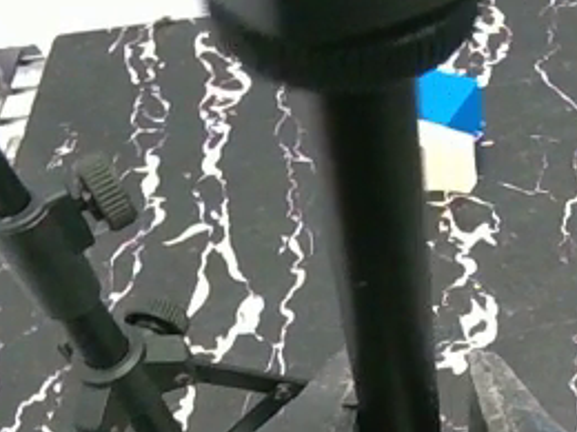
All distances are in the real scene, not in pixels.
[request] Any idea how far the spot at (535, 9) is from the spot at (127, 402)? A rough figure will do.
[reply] The distance is about 36 cm.
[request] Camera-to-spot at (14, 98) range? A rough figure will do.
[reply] The spot at (14, 98) sits about 56 cm away.
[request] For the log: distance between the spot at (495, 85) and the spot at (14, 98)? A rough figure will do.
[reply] Just about 29 cm.
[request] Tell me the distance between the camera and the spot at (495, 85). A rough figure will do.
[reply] It's about 48 cm away.
